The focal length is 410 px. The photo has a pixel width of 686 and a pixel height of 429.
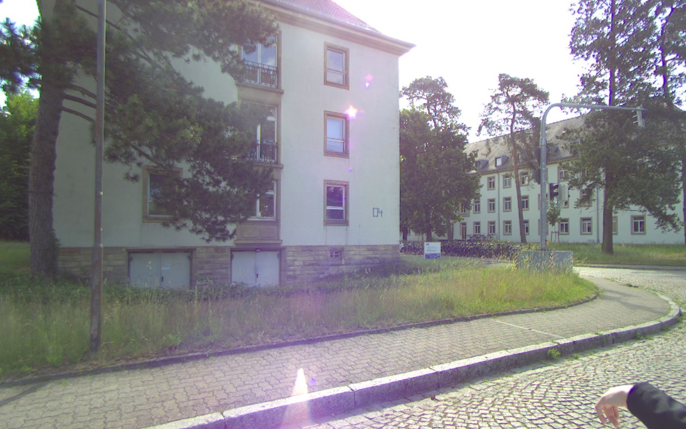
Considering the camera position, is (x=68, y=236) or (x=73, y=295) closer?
(x=73, y=295)

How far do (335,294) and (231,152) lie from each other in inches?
163

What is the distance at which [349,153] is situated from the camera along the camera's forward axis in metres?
21.9

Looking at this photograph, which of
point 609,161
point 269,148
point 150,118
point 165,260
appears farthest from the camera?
point 609,161

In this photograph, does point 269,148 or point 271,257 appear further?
point 269,148

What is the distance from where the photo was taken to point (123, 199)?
53.1 ft

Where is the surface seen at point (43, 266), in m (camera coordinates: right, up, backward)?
(-8.81, -1.46, -11.82)

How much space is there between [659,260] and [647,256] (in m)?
0.90

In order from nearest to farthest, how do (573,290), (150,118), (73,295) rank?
(73,295) < (150,118) < (573,290)

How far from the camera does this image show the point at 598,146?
26.8m

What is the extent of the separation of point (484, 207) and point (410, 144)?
3435cm

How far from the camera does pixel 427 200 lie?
3576 cm

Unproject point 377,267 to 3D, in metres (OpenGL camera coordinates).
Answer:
(1.75, -2.62, -20.98)

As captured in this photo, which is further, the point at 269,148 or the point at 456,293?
the point at 269,148

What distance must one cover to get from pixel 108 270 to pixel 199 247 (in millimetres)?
3553

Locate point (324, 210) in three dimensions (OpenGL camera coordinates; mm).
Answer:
(-1105, 234, -24509)

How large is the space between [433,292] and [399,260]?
1353 cm

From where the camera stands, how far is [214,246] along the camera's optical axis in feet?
58.8

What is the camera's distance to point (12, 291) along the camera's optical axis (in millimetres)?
7738

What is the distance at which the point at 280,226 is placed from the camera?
19662 mm

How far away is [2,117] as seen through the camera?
4204 centimetres

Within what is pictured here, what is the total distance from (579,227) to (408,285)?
5313 centimetres

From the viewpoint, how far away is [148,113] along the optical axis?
7.79 m
